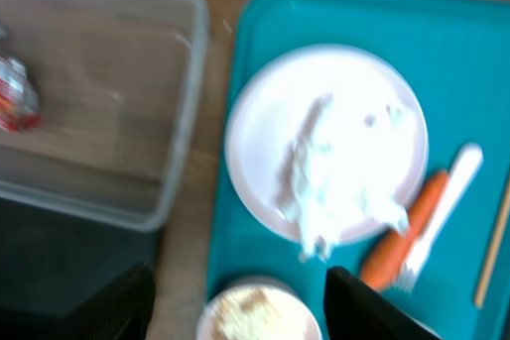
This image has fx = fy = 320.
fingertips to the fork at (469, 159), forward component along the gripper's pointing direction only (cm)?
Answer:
20.7 centimeters
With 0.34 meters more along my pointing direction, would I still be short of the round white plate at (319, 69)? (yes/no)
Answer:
No
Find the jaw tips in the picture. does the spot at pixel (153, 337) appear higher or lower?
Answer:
Lower
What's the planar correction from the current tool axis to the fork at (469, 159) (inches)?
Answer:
Right 8.6 inches; down 2.3 inches
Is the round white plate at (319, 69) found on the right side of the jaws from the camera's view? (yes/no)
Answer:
Yes
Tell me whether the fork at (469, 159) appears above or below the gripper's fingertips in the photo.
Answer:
Above
